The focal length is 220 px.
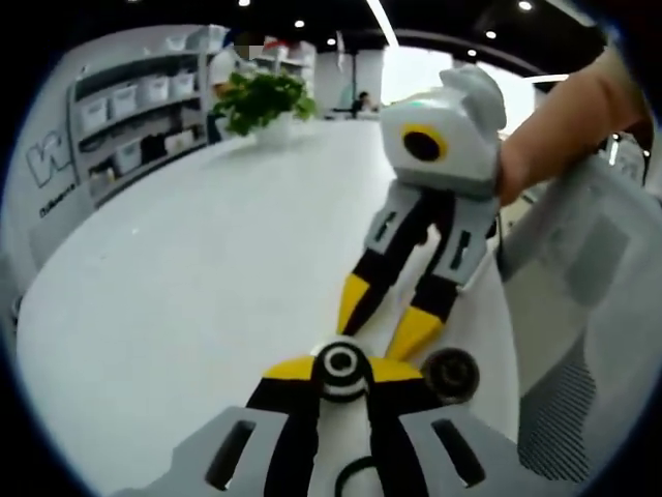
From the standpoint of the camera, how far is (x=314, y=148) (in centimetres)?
64.0

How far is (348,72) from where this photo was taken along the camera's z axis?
3264 mm

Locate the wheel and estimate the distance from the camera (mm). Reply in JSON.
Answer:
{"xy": [342, 373], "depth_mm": 116}

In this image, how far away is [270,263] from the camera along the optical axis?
0.223 metres

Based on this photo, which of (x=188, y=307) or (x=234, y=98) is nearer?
(x=188, y=307)

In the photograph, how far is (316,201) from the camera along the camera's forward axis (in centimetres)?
33.4

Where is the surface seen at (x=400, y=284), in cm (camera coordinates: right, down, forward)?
(5.9, 2.8, 19.9)

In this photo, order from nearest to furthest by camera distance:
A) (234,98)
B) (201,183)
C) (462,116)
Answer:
(462,116) < (201,183) < (234,98)

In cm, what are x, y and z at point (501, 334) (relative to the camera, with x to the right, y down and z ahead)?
(14.5, 7.2, 14.5)

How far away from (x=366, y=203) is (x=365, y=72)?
5005 mm

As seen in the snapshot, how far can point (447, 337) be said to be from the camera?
0.499 ft

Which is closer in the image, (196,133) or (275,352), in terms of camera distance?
(275,352)

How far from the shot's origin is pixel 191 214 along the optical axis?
1.062ft

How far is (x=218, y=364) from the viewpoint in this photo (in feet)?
0.439

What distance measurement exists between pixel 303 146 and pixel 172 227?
1.728 ft

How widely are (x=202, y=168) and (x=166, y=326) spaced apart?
623mm

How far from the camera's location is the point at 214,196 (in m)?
0.379

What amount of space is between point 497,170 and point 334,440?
0.647 feet
